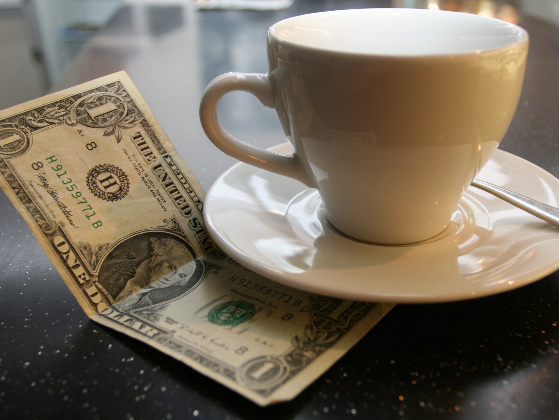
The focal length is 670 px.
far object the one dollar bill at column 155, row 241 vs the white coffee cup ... one dollar bill
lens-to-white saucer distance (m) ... 0.215
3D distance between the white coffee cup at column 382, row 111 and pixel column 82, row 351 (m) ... 0.118
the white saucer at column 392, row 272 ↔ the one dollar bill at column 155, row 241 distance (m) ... 0.088
